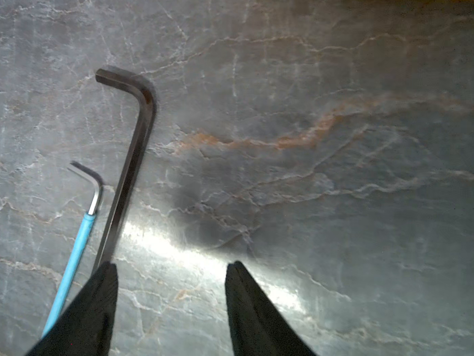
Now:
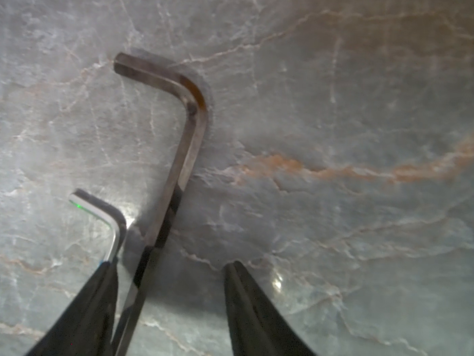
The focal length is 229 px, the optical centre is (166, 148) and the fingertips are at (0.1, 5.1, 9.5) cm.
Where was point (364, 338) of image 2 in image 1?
[266, 264]
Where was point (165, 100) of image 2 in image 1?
[129, 98]
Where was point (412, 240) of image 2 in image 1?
[293, 190]
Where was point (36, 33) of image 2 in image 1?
[50, 58]
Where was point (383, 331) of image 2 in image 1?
[279, 258]
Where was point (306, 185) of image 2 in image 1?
[221, 152]
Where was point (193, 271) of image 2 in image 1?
[149, 217]
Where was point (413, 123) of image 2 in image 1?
[286, 108]
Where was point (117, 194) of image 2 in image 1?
[99, 163]
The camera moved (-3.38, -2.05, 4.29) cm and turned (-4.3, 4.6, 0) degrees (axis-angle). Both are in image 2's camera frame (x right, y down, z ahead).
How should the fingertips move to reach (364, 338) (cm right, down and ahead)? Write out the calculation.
Same point in image 1: (266, 264)
Lens distortion: small
With the camera's turn undone = (266, 264) rotated by (4.3, -4.6, 0) degrees = (242, 240)
Disparity in x = 242 − 364 = -122 px
Pixels from centre = 242 − 166 = 76 px
Depth = (focal length × move right − pixels from centre × move ahead) ÷ disparity = (229 × (-3.38) − 76 × 4.29) ÷ (-122) = (-774.02 − 326.04) ÷ (-122) = -1100.06 ÷ (-122) = 9.0 cm
Right of the camera ≈ 7.8 cm
Down from the camera ≈ 7.0 cm
Offset = (right, down, depth) − fingertips = (7.8, 7.0, 9.0) − (0.1, 5.1, 9.5) = (7.7, 1.9, -0.5) cm
Would the fingertips close on that exact spot? no
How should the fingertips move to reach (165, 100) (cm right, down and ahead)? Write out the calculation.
Same point in image 1: (129, 98)
Lens distortion: small
With the camera's turn undone = (129, 98) rotated by (4.3, -4.6, 0) degrees = (109, 79)
Disparity in x = 109 − 165 = -56 px
Pixels from centre = 109 − 166 = -57 px
Depth = (focal length × move right − pixels from centre × move ahead) ÷ disparity = (229 × (-3.38) − (-57) × 4.29) ÷ (-56) = (-774.02 − (-244.53)) ÷ (-56) = -529.49 ÷ (-56) = 9.5 cm
Right of the camera = (x − centre x) × depth ÷ focal length = (165 − 166) × 9.5 ÷ 229 = 0.0 cm
Down from the camera = (y − centre y) × depth ÷ focal length = (100 − 148) × 9.5 ÷ 229 = -2.0 cm
Offset = (right, down, depth) − fingertips = (0.0, -2.0, 9.5) − (0.1, 5.1, 9.5) = (-0.1, -7.1, 0.0) cm
Would the fingertips close on that exact spot? no
